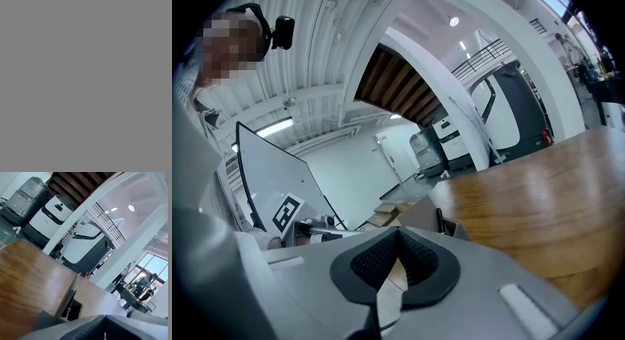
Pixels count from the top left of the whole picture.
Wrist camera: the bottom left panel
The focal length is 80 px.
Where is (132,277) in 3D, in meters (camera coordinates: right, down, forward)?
(3.851, 1.635, 5.908)

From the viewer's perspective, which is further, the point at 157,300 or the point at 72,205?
the point at 157,300

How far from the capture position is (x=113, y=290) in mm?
1544

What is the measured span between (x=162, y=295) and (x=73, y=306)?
20.364ft

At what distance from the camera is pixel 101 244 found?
1.50 m

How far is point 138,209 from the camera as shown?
4.86 metres

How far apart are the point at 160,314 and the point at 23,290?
19.789 ft

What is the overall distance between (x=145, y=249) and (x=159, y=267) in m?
2.15

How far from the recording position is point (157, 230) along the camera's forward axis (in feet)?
3.71

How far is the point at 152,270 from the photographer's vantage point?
5137mm

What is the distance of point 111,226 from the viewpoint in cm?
658.6

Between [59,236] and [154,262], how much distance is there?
7.24 meters

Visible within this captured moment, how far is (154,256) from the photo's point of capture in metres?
5.65

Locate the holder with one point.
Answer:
(71, 308)

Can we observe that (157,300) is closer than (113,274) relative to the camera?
No

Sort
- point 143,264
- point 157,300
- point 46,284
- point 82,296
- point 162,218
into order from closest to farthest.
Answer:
point 46,284 < point 82,296 < point 162,218 < point 157,300 < point 143,264

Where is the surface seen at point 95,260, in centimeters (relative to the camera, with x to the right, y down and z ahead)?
(21.3, 6.9, 154.6)

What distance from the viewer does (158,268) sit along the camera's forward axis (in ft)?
15.84
